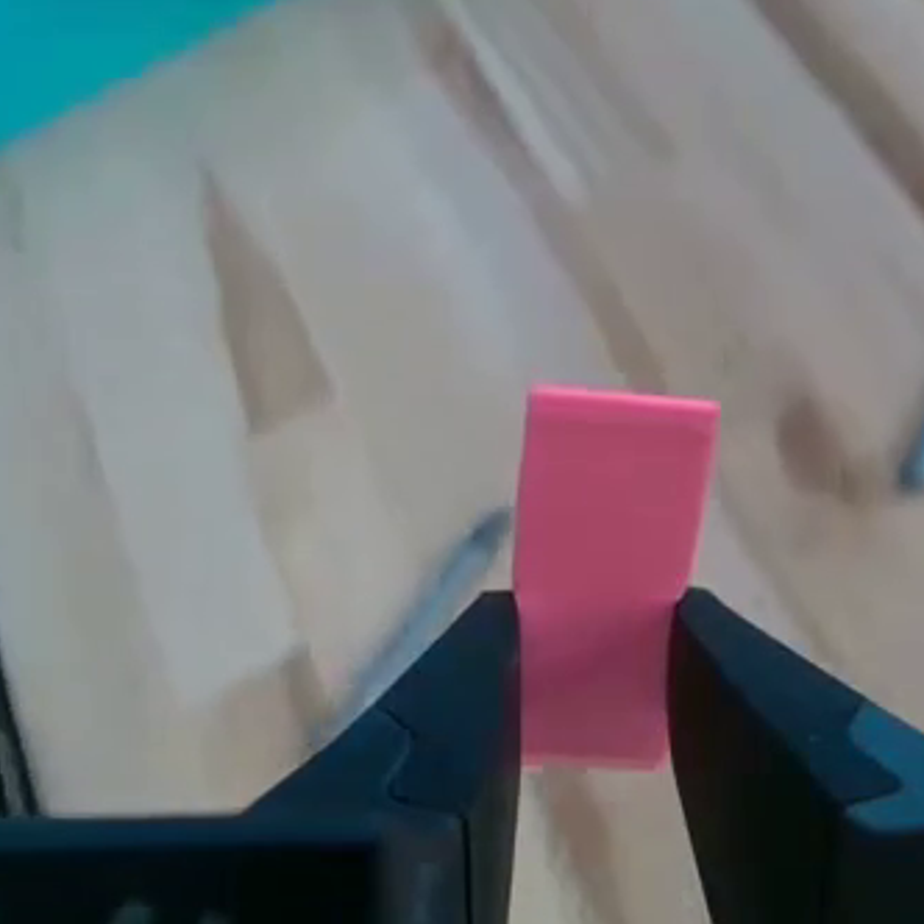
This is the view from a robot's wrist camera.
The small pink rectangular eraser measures 0.018 m across.
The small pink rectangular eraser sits 0.098 m from the camera.
